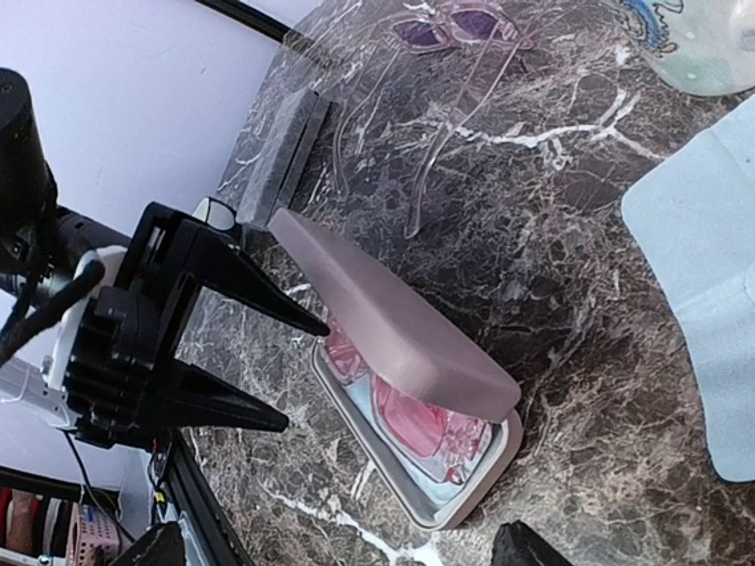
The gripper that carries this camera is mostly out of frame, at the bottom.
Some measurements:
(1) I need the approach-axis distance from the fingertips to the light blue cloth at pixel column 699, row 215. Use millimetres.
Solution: 74 millimetres
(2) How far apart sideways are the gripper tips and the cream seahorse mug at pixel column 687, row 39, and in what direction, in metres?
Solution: 0.125 metres to the right
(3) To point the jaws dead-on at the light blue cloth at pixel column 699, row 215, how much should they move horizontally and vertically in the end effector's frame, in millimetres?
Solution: 136 millimetres to the right, 66 millimetres up
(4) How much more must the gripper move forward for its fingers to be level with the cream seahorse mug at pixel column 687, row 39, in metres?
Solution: 0.079 metres
